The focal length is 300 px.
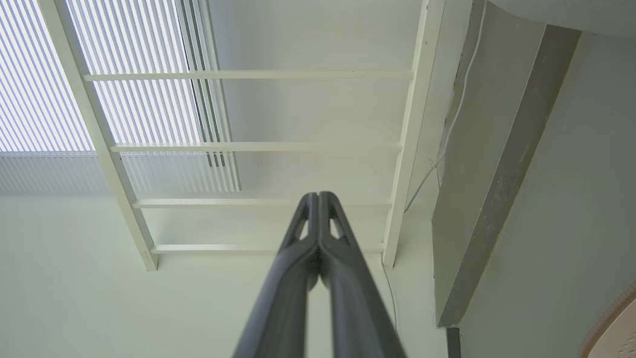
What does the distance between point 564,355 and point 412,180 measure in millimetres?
580

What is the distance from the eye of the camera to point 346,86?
0.930 m

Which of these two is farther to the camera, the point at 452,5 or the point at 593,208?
the point at 452,5

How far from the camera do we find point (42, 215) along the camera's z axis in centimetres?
105.5

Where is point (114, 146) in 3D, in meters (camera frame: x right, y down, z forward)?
(-0.561, -0.090, 0.787)

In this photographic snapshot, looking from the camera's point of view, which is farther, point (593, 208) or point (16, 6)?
point (16, 6)

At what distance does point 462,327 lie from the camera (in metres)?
0.966

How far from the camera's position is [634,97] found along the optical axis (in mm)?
430

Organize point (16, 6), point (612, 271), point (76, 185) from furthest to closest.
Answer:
point (76, 185) → point (16, 6) → point (612, 271)

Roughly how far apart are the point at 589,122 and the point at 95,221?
1427 mm

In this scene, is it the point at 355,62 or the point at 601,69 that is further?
the point at 355,62

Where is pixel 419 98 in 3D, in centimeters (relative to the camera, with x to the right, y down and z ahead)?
(24.2, -19.1, 70.7)

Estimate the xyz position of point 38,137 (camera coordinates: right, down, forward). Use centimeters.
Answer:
(-103.4, -15.2, 102.7)

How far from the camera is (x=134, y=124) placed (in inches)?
33.01

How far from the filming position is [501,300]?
764 mm

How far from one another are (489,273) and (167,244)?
3.287 feet

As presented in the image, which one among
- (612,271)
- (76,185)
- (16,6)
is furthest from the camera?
(76,185)

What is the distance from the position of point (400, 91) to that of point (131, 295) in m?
1.122

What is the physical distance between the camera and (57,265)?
39.51 inches

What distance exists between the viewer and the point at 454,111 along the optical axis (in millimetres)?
878

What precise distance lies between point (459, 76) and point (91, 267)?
4.457 ft

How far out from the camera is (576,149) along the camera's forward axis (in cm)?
53.8

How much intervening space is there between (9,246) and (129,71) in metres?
0.886
